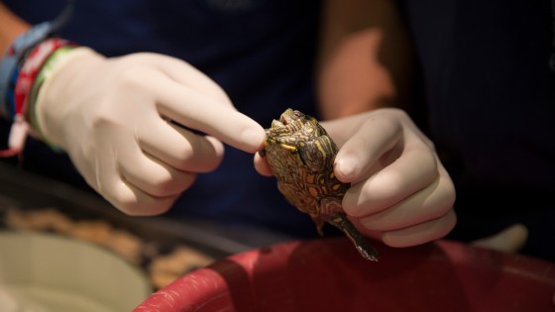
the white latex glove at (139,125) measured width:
107 mm.
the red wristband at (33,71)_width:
13 mm.
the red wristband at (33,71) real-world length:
63 mm.
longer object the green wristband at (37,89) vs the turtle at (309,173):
The turtle.
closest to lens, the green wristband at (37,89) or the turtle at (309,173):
The turtle.
